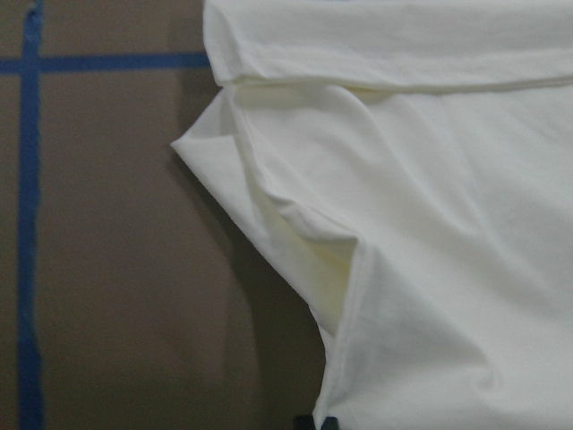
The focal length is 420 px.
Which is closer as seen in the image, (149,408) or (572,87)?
(149,408)

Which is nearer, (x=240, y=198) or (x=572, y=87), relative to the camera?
(x=240, y=198)

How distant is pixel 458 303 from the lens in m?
0.209

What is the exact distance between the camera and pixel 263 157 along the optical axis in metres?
0.211

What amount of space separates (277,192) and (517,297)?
0.137 m

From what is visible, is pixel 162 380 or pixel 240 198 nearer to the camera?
pixel 162 380

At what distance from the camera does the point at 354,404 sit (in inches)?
7.01

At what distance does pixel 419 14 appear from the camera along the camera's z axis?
0.815 ft

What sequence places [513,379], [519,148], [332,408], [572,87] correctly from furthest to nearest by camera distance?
[572,87], [519,148], [513,379], [332,408]

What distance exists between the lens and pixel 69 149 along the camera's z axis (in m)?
0.206

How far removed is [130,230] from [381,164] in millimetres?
131

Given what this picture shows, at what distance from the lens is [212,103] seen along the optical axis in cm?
22.2

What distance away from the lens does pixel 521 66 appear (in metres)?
0.260

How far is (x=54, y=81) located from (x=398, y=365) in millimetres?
220

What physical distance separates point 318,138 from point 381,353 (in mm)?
111

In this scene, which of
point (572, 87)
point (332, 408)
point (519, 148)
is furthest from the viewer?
point (572, 87)

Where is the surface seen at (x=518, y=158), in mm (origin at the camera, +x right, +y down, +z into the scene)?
(134, -34, 241)

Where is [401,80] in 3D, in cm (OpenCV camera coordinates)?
(6.6, -8.0, 24.2)

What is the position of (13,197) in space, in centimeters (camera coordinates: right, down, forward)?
(-12.8, -0.9, 19.5)

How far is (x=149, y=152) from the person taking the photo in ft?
0.691

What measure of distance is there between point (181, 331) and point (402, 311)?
0.327 ft

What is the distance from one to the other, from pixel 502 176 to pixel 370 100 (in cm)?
8.6

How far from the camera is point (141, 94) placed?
220 millimetres
